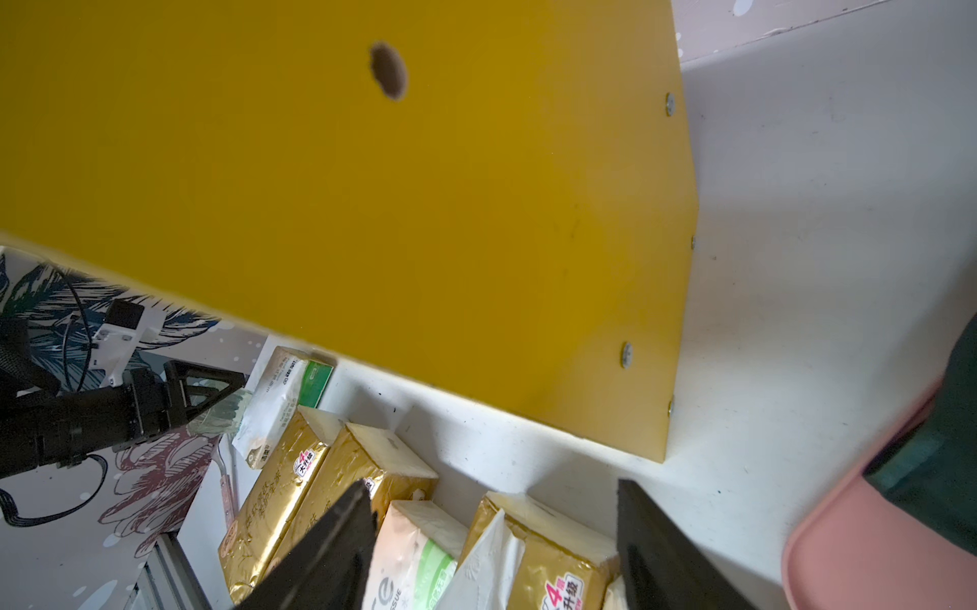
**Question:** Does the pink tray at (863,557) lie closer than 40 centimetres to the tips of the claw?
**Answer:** yes

